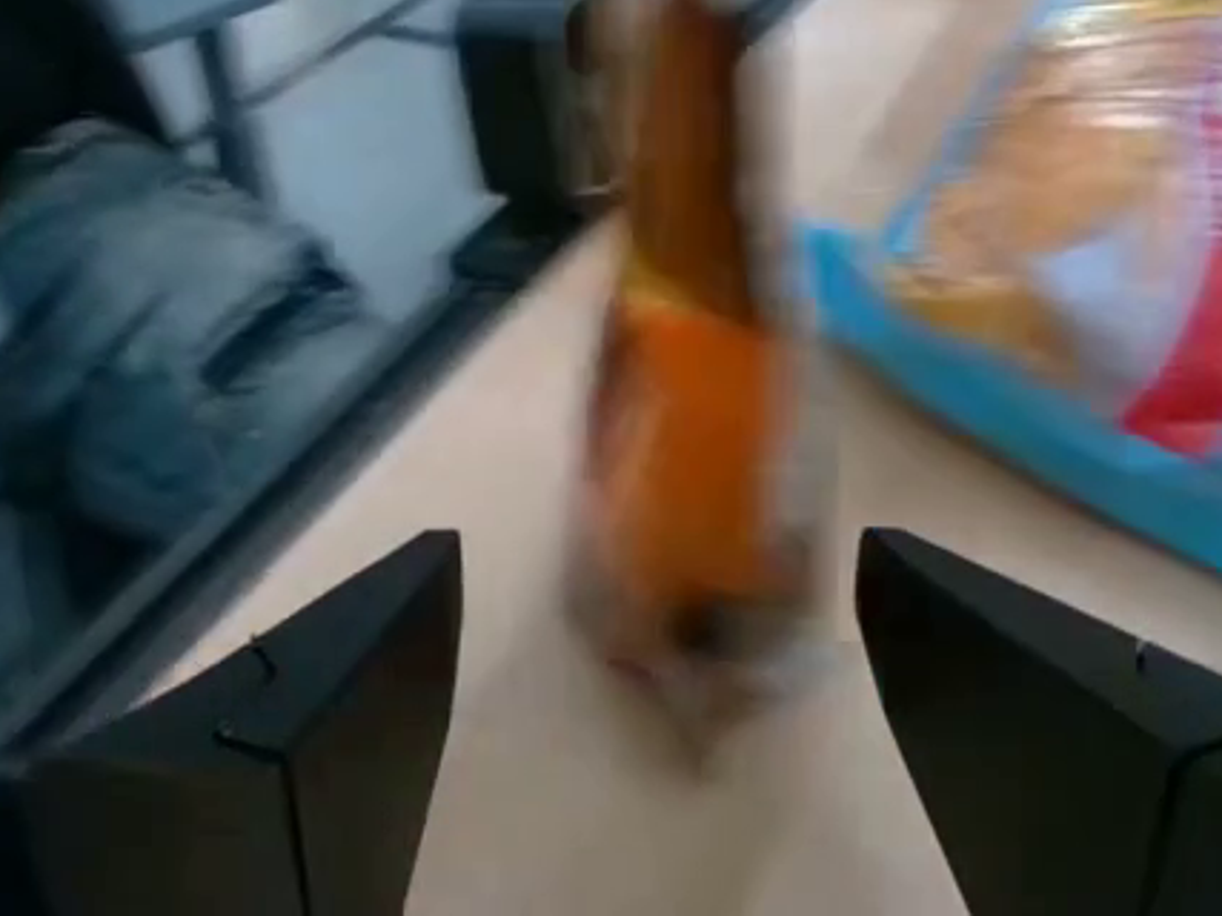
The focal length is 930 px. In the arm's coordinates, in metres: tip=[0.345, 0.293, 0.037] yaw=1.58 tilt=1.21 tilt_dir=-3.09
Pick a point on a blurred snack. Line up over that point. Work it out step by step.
Blurred snack: pixel (693, 459)
Going straight down, the gripper lands at: (658, 563)
Gap right in the picture ≈ 0.005 m
Gap up in the picture ≈ -0.011 m (measured parallel to the ground, though from here the point appears above the landing spot)
Picture right, in the arm's axes = (cos(yaw), sin(yaw)) = (cos(1.58), sin(1.58)) = (-0.009, 1.000)
Picture up, in the arm's axes = (-sin(yaw), cos(yaw)) = (-1.000, -0.009)
Move = gap right × picture right + gap up × picture up = 0.005 × (-0.009, 1.000) + (-0.011) × (-1.000, -0.009) = (0.011, 0.005) m
Target = tip + move = (0.345, 0.293) + (0.011, 0.005) = (0.356, 0.298) m
Length of the move = √(0.011² + 0.005²) = 0.012 m
Lined up already (within 0.02 m)? 0.012 < 0.02, so yes
